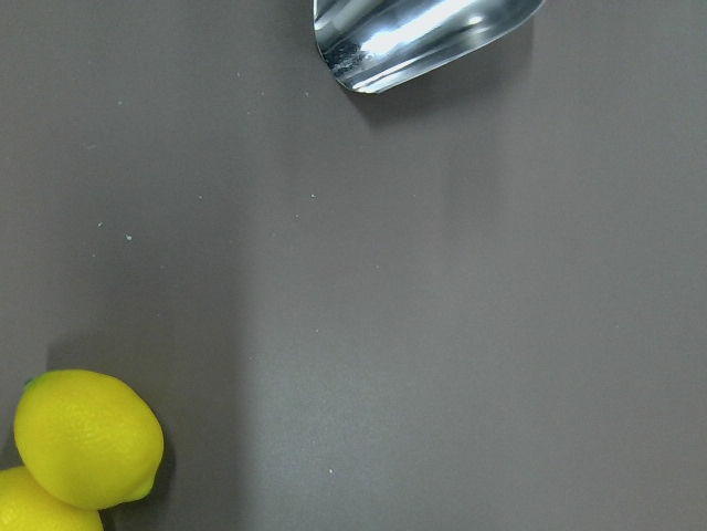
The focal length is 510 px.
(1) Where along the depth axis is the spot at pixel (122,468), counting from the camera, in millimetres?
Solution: 281
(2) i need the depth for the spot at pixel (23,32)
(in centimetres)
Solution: 31.2
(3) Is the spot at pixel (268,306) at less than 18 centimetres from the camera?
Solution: no
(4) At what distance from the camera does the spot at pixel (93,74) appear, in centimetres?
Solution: 31.5
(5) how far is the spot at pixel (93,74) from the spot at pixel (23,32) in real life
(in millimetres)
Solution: 49
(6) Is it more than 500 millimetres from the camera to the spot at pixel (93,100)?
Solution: no
